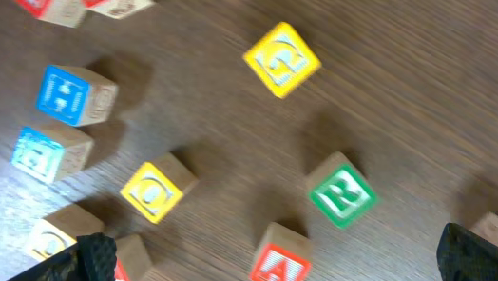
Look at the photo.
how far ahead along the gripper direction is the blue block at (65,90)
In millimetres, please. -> 113 mm
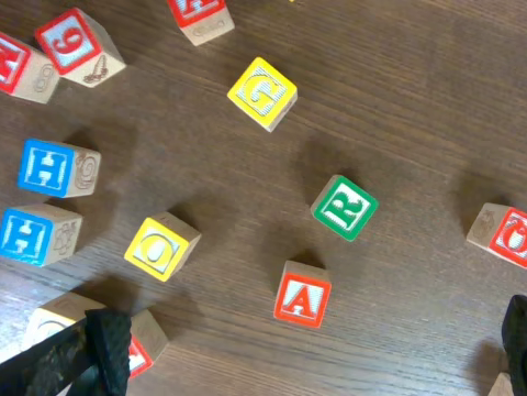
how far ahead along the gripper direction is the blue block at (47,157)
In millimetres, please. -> 131 mm
